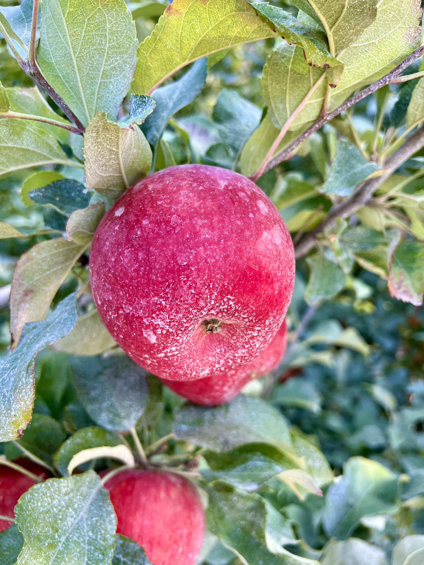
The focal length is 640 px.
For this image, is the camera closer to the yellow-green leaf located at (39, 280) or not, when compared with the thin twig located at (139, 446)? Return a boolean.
True
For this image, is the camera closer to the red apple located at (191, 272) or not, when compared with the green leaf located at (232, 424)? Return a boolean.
True
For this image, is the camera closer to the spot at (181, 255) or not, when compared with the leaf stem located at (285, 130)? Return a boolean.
True
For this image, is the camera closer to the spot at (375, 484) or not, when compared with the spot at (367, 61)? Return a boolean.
False
